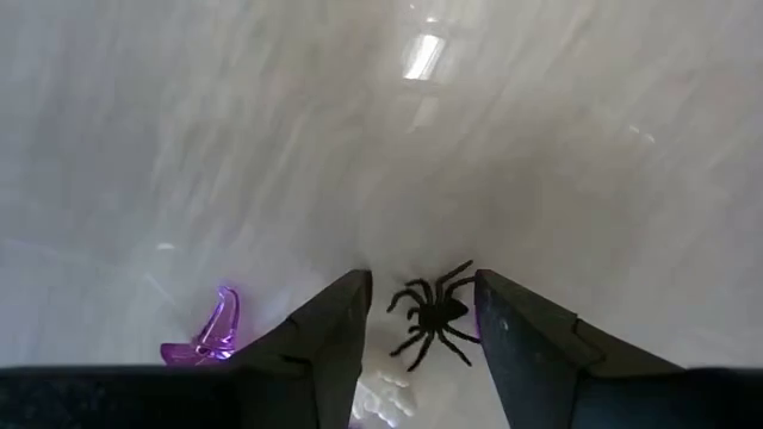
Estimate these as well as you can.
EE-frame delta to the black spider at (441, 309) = 0.00 m to the right, 0.00 m down, 0.01 m back
